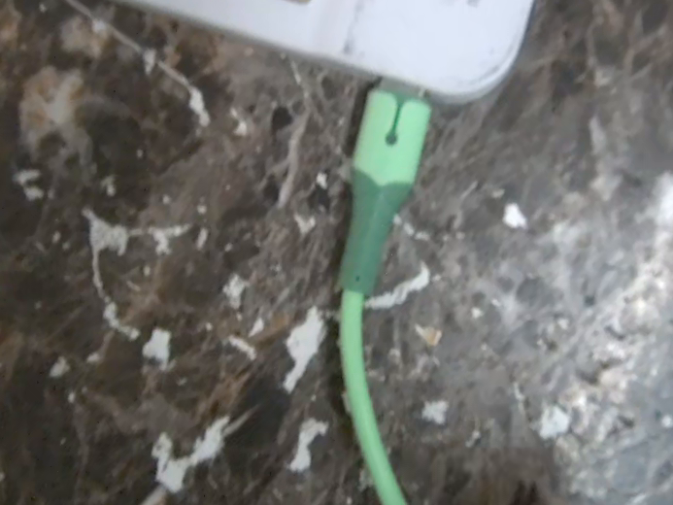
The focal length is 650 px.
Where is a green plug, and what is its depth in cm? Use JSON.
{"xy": [395, 125], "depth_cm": 10.7}
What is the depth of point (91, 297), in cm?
11.5
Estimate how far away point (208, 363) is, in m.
0.113
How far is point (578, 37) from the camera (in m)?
0.114
